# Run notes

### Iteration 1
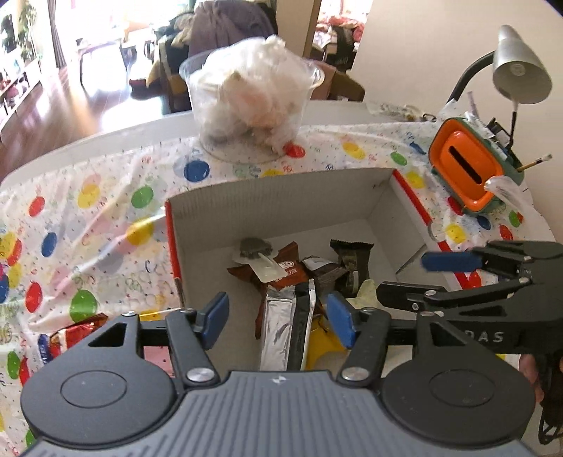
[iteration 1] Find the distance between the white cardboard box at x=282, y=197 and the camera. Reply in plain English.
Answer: I'd say 296 mm.
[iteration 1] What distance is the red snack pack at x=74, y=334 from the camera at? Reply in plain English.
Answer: Maybe 210 mm.

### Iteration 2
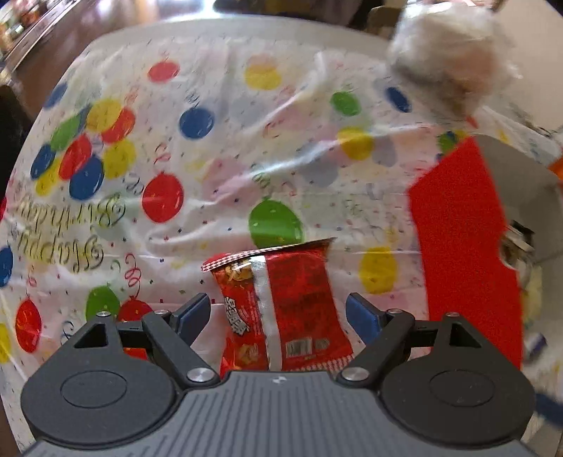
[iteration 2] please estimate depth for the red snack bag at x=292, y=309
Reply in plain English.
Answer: Its depth is about 171 mm.
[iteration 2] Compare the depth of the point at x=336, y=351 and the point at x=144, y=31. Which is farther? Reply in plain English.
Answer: The point at x=144, y=31 is farther.
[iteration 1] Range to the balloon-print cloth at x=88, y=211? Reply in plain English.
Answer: Around 336 mm.
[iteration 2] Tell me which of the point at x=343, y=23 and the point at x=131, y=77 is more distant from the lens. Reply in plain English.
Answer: The point at x=343, y=23 is deeper.
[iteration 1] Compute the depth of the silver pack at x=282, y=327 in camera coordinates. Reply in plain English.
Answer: About 233 mm.
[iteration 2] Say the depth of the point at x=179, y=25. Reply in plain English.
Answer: About 303 mm.
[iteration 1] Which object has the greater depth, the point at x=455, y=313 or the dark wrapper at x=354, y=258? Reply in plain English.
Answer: The dark wrapper at x=354, y=258 is further.
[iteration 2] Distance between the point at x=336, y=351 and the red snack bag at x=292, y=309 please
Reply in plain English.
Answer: Approximately 48 mm.
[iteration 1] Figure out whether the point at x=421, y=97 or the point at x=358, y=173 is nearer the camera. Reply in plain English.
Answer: Should be the point at x=358, y=173.
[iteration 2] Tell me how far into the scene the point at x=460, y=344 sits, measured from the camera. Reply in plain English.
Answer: Roughly 74 mm.
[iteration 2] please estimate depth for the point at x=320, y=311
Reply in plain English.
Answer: Around 174 mm.
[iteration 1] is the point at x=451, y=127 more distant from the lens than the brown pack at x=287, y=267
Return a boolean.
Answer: true
